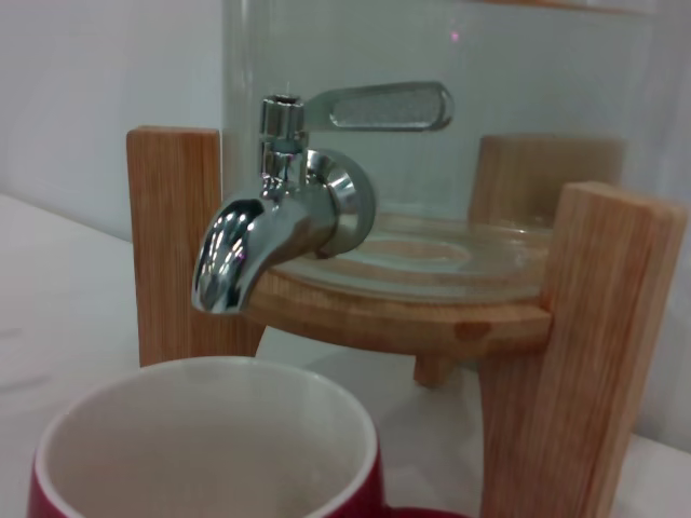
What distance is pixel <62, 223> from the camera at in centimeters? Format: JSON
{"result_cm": 62.3}
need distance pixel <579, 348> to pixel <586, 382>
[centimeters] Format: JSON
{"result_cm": 1.1}
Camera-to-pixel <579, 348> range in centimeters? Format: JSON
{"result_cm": 19.8}
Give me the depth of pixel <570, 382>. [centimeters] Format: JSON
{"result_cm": 20.2}
